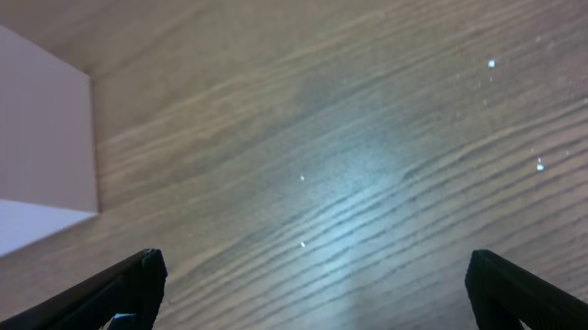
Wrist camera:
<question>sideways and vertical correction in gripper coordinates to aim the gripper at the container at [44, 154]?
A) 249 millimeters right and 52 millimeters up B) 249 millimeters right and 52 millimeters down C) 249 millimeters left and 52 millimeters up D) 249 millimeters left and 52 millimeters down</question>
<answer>D</answer>
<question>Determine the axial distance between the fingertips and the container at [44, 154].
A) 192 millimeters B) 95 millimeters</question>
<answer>A</answer>
